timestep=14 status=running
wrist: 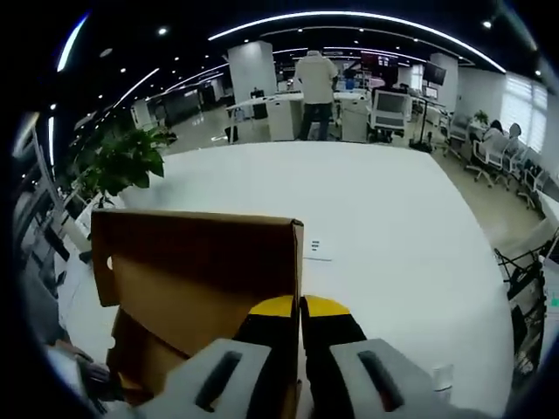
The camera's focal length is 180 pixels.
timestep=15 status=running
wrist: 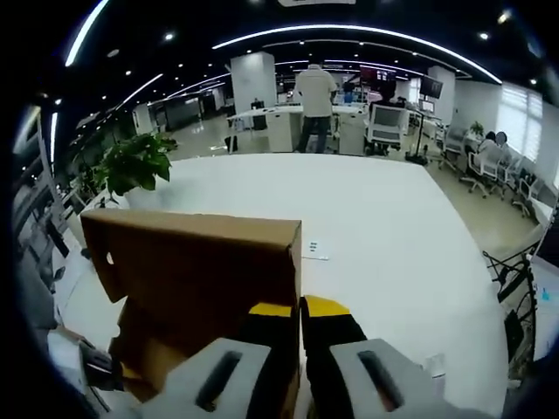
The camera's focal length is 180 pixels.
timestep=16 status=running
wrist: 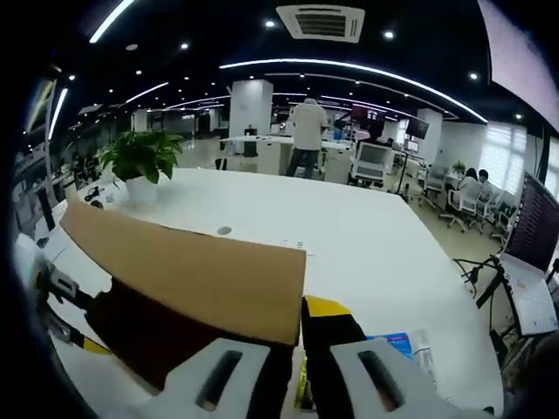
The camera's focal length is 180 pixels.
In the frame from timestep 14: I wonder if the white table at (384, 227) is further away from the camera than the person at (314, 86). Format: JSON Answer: {"estimate": false}
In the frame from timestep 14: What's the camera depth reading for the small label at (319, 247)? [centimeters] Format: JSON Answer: {"estimate_cm": 36}
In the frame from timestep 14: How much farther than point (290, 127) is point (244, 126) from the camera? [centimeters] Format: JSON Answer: {"estimate_cm": 112}
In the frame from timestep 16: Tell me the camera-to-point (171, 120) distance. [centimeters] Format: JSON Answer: {"estimate_cm": 475}
